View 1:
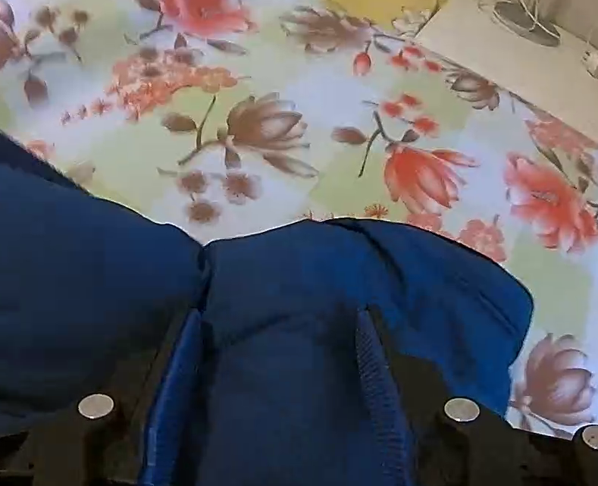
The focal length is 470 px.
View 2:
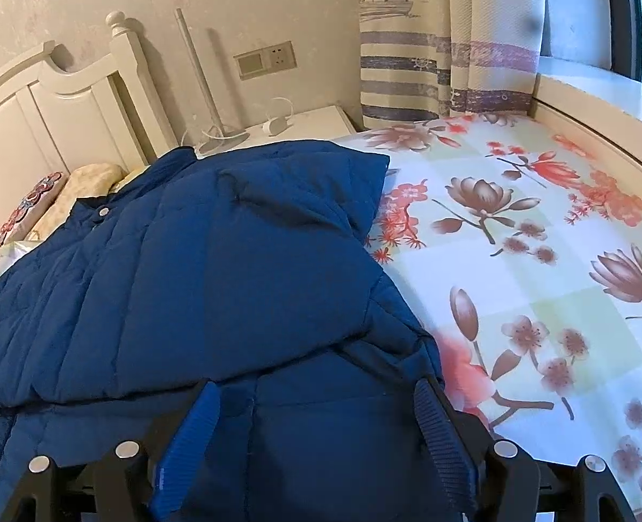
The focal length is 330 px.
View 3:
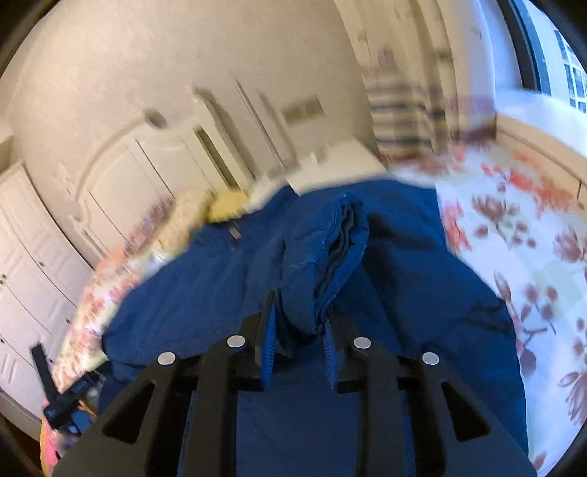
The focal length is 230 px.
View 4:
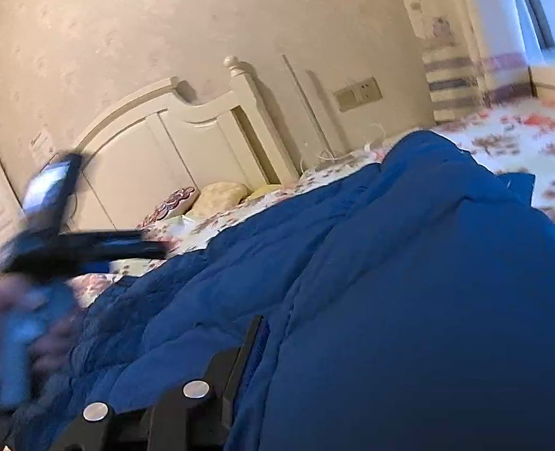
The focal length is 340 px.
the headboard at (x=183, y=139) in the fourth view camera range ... 55.3 in
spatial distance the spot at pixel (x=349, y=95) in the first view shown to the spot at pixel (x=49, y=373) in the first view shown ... 9.9 in
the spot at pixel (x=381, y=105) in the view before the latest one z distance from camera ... 23.9 in
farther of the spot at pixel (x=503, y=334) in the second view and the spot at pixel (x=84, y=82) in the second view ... The spot at pixel (x=84, y=82) in the second view
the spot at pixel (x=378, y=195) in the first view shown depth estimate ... 9.8 in
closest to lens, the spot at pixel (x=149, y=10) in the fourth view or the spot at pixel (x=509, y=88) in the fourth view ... The spot at pixel (x=509, y=88) in the fourth view
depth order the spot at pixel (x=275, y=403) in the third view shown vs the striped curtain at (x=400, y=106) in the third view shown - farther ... The striped curtain at (x=400, y=106) in the third view shown
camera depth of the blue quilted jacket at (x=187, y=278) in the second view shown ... 6.6 in
